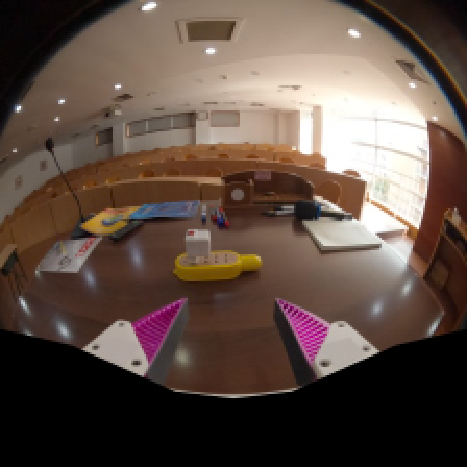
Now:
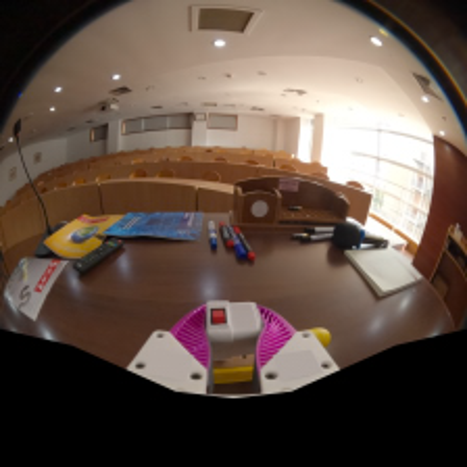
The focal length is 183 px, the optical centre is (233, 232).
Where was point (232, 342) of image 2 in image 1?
[195, 244]
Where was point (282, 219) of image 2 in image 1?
[256, 201]
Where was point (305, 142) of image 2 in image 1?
[306, 135]
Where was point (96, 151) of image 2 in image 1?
[102, 154]
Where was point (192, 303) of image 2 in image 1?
hidden
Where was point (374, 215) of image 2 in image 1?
[375, 203]
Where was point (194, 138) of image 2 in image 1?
[198, 136]
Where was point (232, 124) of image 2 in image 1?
[234, 120]
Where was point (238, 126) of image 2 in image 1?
[240, 122]
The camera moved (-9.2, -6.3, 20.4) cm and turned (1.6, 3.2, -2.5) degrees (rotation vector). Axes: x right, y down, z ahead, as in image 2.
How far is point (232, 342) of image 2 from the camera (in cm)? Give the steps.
Match in image 1: (195, 244)
Lens distortion: too large to triangulate
Depth ≈ 13.0 cm
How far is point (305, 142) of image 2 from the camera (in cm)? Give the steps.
Match in image 1: (306, 135)
Lens distortion: too large to triangulate
Depth ≈ 563.1 cm
